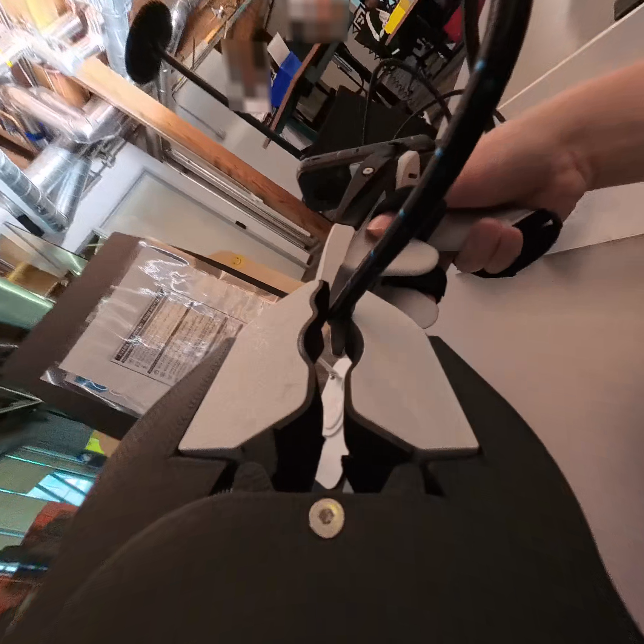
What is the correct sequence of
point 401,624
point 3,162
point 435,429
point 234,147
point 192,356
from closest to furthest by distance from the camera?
point 401,624
point 435,429
point 192,356
point 3,162
point 234,147

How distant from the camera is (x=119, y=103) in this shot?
8.352ft

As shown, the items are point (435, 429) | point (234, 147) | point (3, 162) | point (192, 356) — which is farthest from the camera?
point (234, 147)

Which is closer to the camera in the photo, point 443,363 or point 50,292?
point 443,363

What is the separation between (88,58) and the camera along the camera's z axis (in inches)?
95.46

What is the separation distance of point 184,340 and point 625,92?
1.663ft

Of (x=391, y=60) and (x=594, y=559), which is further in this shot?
(x=391, y=60)

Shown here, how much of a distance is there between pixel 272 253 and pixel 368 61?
2913mm

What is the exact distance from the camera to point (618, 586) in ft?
0.647

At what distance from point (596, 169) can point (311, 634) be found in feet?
0.748

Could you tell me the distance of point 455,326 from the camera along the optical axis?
0.425 m

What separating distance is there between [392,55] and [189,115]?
3114 millimetres

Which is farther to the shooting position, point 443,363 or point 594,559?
point 443,363

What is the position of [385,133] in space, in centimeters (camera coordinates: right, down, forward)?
(23.5, -68.4, 105.6)

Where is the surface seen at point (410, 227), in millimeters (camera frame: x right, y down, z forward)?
(26, -28, 87)

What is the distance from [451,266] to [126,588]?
1.735 feet

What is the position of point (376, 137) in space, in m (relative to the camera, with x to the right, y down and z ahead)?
(0.199, -0.657, 1.042)

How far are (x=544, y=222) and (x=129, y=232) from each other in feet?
14.287

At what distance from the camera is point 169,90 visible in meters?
3.355

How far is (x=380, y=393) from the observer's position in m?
0.077

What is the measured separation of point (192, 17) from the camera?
4125 mm

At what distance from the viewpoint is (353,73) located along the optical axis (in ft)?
12.513

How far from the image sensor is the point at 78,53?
220.5 centimetres
